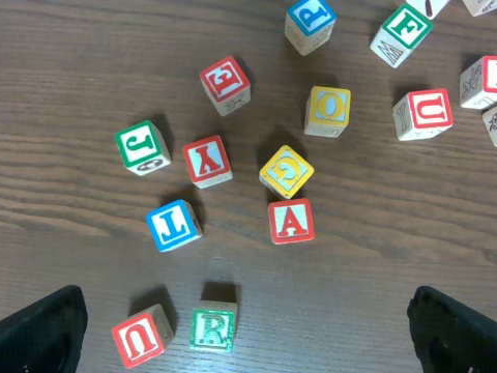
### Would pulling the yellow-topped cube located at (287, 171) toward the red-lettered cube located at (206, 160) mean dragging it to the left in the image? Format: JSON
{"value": "yes"}

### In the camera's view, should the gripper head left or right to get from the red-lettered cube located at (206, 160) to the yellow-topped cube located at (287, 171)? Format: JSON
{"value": "right"}

